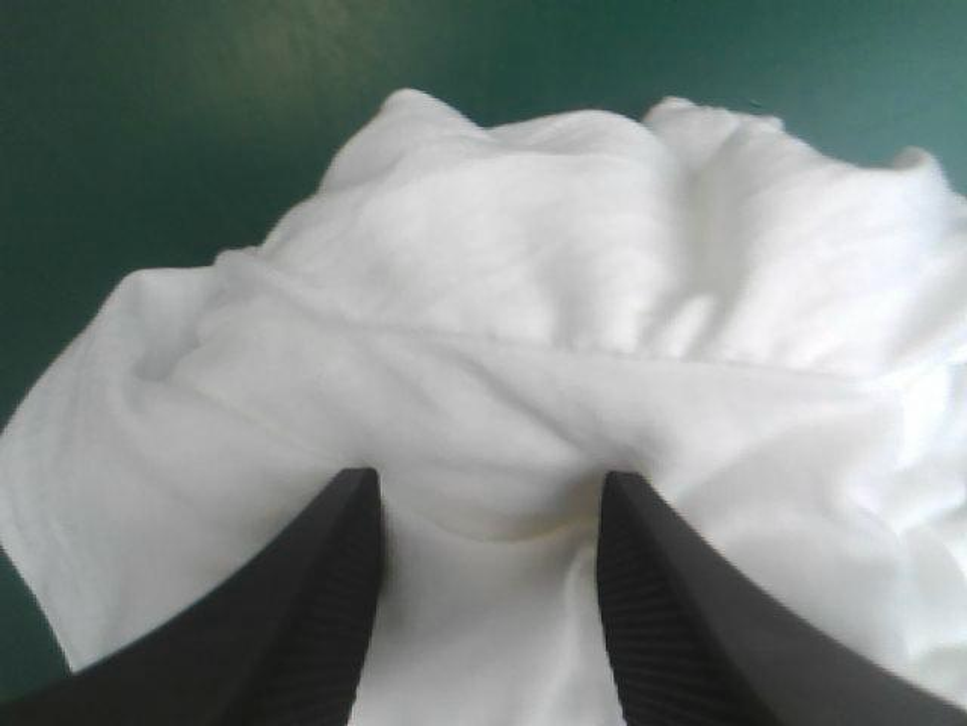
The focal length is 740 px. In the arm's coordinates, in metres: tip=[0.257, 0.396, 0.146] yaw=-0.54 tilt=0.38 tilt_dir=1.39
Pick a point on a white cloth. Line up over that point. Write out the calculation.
White cloth: at (499, 316)
Where the gripper would land: (490, 522)
Offset right in the picture ≈ 0.001 m
Offset up in the picture ≈ 0.033 m
Picture right, in the arm's axes = (cos(yaw), sin(yaw)) = (cos(-0.54), sin(-0.54)) = (0.858, -0.514)
Picture up, in the arm's axes = (-sin(yaw), cos(yaw)) = (0.514, 0.858)
Move = offset right · picture right + offset up · picture up = 0.001 · (0.858, -0.514) + 0.033 · (0.514, 0.858) = (0.018, 0.028) m
Target = tip + move = (0.257, 0.396) + (0.018, 0.028) = (0.275, 0.424) m
Distance to move = √(0.018² + 0.028²) = 0.033 m
Lined up to begin with (within 0.02 m)? 0.033 ≥ 0.02, so no
